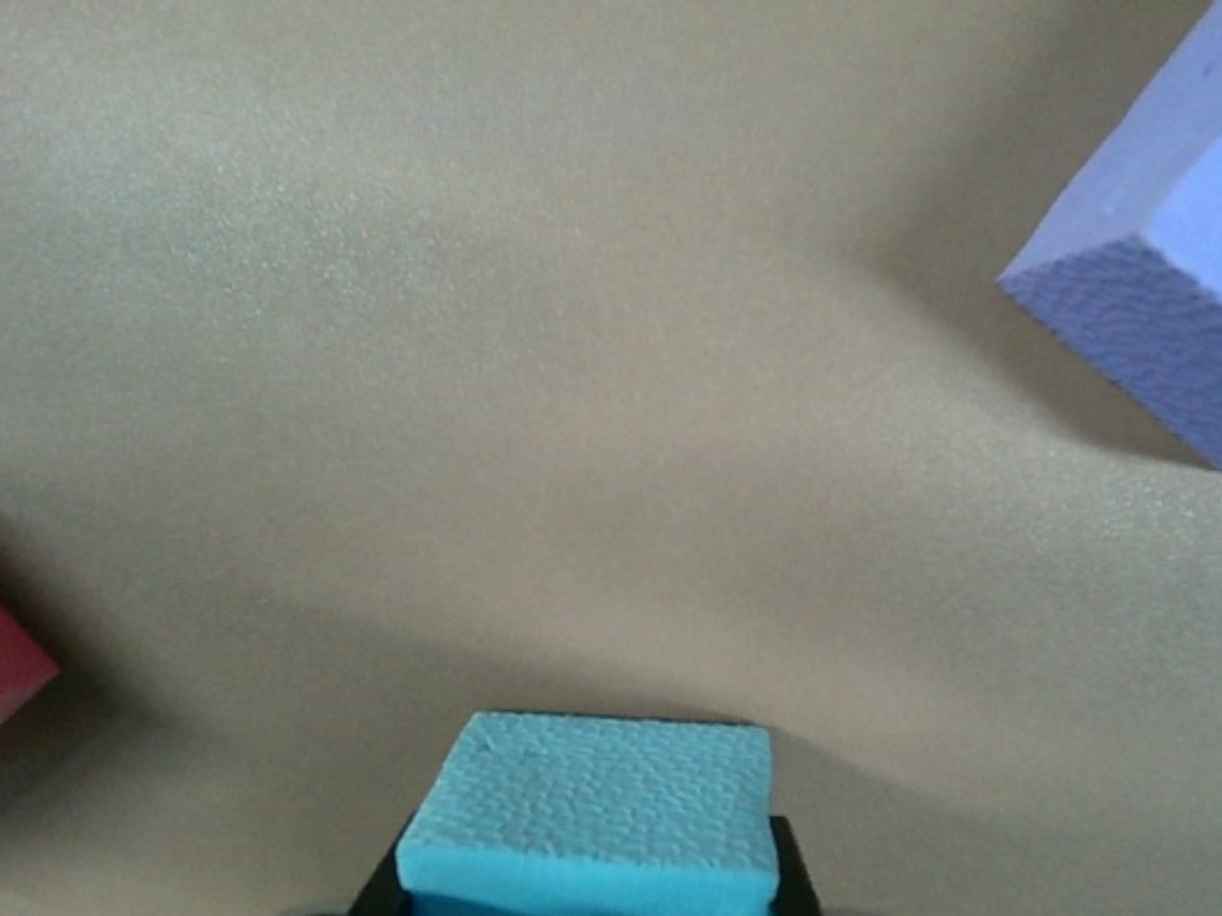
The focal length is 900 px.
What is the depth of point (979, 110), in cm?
16.2
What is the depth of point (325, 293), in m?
0.173
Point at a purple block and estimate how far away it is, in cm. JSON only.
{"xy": [1209, 260], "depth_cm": 10.8}
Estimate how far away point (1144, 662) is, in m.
0.178
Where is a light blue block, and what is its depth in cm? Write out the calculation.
Location: (590, 861)
Edge pixels: (416, 902), (769, 913)
Size in pixels = √((769 - 416)² + (913 - 902)²) = 353 px
Real size ≈ 4.9 cm
Depth = focal length × real size / size in pixels = 900 × 4.9 / 353 = 12.5 cm
